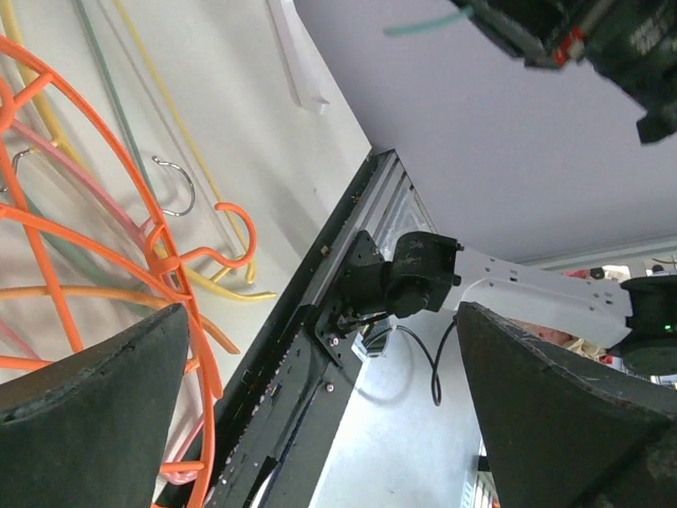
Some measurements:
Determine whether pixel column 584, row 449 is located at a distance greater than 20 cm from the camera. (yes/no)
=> no
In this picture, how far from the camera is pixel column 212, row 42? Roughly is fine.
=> 50 cm
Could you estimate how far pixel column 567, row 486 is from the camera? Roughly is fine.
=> 8 cm
